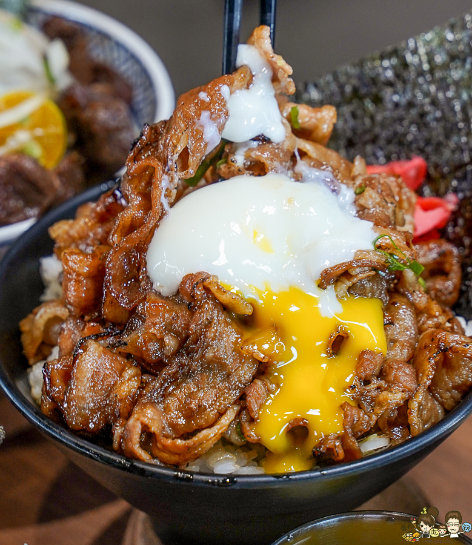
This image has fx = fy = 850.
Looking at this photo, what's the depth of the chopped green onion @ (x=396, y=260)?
Its depth is about 26.1 centimetres.
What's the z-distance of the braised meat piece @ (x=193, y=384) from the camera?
The braised meat piece @ (x=193, y=384) sits about 25.2 centimetres away.
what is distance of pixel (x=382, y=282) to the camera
Looks like 27.0 centimetres.
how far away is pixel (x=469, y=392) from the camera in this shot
That's 25.5 centimetres.
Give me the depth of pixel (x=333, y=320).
It's about 25.5 centimetres away.
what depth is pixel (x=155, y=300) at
26.1 centimetres from the camera.
